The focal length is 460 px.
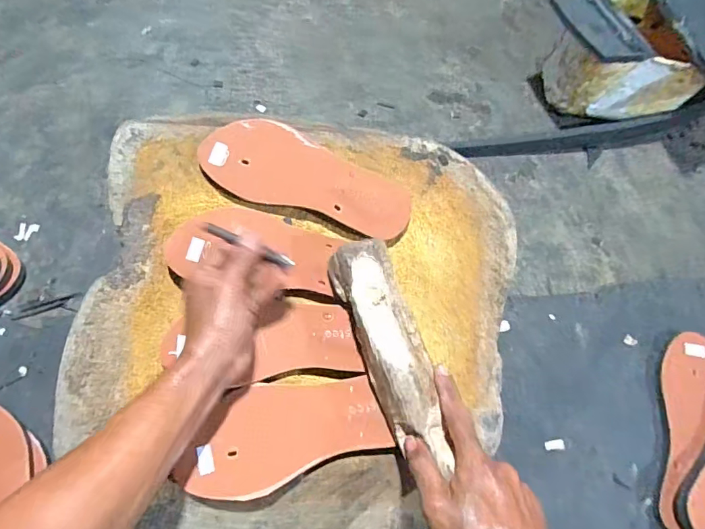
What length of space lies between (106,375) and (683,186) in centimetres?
81.7

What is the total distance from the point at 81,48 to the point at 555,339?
2.603 feet

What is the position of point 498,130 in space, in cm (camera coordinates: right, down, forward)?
(21.2, -19.8, 71.1)

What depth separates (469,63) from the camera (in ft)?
2.53

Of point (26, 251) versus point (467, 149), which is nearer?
point (26, 251)

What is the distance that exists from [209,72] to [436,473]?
25.00 inches

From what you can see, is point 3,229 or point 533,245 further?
point 533,245

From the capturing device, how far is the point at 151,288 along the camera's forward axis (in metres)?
0.47

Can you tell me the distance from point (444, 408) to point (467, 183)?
277mm

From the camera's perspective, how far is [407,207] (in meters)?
0.55

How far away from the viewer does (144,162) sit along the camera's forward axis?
497mm

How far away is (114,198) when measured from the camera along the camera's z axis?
476 millimetres

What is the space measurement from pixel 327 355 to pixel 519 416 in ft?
0.84

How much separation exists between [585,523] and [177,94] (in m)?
0.77

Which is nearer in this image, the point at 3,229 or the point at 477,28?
the point at 3,229

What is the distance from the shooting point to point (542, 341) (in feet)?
1.98

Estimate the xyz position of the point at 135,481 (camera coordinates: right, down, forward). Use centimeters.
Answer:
(-15.3, 15.3, 31.4)

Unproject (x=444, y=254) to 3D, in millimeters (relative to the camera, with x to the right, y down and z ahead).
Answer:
(104, -11, 548)

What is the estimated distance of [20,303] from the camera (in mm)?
514

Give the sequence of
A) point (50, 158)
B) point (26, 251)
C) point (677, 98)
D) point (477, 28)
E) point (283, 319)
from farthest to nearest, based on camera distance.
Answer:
1. point (477, 28)
2. point (677, 98)
3. point (50, 158)
4. point (26, 251)
5. point (283, 319)

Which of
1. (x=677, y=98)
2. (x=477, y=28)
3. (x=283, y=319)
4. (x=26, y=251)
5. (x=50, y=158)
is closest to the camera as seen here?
(x=283, y=319)

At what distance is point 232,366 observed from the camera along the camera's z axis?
15.74 inches

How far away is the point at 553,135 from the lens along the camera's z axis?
2.337 ft
